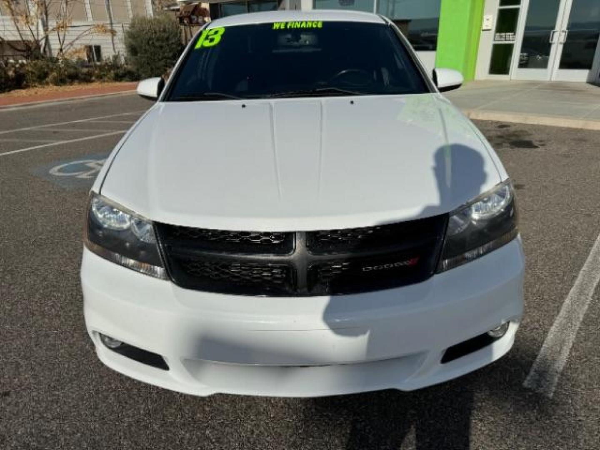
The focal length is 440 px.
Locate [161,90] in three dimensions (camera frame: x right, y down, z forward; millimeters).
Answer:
(-928, -903, 2988)

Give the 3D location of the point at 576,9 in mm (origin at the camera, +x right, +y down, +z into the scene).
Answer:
(7012, -5477, 11297)

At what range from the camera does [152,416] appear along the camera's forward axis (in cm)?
186

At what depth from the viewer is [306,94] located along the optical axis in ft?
8.45

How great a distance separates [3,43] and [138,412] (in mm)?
23524

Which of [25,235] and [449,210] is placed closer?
[449,210]

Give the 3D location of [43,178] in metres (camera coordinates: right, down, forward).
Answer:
(-3.01, -0.54, 5.20)

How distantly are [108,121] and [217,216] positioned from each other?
898 cm

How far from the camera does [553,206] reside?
397 centimetres

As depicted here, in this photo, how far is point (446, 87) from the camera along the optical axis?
3.15m

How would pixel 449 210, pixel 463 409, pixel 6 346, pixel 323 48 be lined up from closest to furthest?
pixel 449 210, pixel 463 409, pixel 6 346, pixel 323 48

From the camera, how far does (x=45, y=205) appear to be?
4.32 metres

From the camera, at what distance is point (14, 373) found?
212 centimetres

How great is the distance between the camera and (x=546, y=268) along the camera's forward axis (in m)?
2.92

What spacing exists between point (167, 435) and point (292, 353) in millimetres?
713

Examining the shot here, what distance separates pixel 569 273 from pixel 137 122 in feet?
9.21

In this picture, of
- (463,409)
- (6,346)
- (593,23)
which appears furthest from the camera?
(593,23)

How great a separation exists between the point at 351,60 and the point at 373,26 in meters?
0.44

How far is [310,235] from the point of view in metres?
1.49

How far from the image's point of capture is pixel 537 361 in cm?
210

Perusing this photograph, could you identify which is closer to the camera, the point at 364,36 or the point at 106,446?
the point at 106,446

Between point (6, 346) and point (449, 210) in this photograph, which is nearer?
point (449, 210)

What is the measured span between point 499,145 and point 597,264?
3.57 meters
